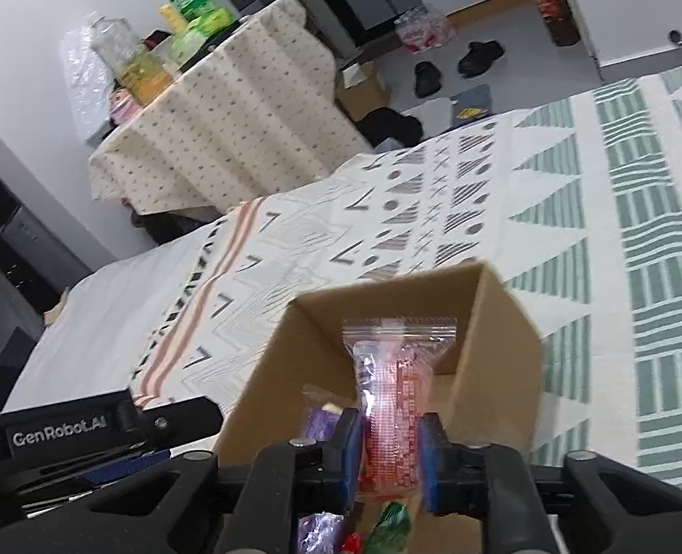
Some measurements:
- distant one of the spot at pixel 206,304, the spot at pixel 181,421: The spot at pixel 206,304.
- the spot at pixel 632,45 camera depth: 45.2 in.
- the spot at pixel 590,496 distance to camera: 2.6 in.
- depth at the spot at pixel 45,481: 5.1 in.
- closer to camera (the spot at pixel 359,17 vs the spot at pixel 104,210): The spot at pixel 104,210.
